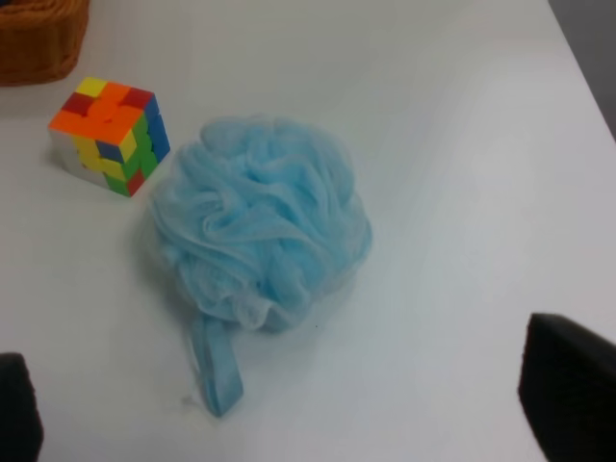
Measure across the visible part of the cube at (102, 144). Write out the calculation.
Actual span ~ 7.3 cm
Edges: (78, 176), (146, 90)
Span in pixels = sqrt((146 - 78)**2 + (176 - 90)**2) = 110 px
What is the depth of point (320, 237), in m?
0.298
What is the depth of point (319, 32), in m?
0.500
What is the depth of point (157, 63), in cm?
47.4
